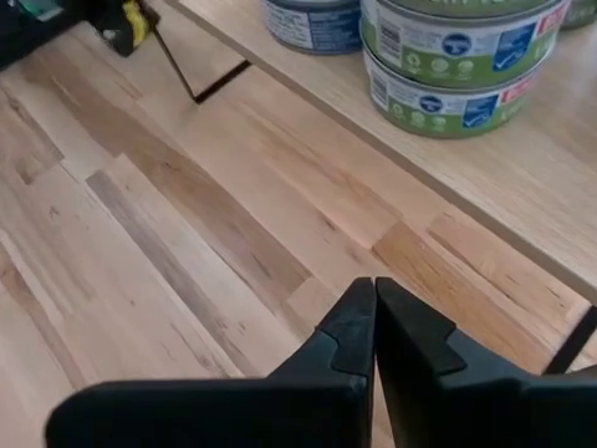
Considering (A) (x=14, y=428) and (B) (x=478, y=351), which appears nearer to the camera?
(B) (x=478, y=351)

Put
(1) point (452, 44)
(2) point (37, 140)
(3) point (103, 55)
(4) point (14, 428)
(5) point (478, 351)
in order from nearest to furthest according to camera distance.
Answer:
(5) point (478, 351) → (1) point (452, 44) → (4) point (14, 428) → (2) point (37, 140) → (3) point (103, 55)

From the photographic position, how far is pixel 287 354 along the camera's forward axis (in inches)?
11.85

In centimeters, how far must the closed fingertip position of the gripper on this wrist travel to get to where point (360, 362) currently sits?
4.7

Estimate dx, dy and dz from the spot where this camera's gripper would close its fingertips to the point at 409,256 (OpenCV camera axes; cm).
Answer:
(6.7, 0.8, 20.9)

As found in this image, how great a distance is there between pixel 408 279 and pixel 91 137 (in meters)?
0.351

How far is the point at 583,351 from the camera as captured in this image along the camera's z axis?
0.261 m

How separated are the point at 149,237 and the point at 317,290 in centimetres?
15.9

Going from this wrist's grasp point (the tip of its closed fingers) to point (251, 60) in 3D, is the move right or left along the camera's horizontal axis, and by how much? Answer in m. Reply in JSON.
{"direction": "left", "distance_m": 0.049}

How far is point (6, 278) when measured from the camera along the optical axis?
377 millimetres

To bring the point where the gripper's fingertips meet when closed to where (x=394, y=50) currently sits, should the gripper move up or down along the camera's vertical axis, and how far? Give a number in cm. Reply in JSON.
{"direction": "up", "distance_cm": 8.6}

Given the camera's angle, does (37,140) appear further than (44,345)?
Yes

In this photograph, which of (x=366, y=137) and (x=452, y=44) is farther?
(x=366, y=137)

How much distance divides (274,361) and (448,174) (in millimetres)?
194

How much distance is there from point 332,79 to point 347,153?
0.158 meters

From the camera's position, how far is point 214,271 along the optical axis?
34.3cm

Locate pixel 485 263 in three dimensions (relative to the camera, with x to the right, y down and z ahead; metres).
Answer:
(0.146, 0.031, 0.303)

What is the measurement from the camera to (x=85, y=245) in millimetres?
378

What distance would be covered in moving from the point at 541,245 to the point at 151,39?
492mm

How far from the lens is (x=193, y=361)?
0.312 m

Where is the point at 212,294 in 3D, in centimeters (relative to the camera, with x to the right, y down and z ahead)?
(-6.8, 5.6, 33.4)

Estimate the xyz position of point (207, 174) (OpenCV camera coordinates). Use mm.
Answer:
(-84, -46, 390)

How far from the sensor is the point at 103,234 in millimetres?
380

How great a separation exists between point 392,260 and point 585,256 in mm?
174

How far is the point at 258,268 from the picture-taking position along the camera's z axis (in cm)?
33.7

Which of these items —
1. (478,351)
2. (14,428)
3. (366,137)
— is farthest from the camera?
(14,428)

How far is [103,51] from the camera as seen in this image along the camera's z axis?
0.501 m
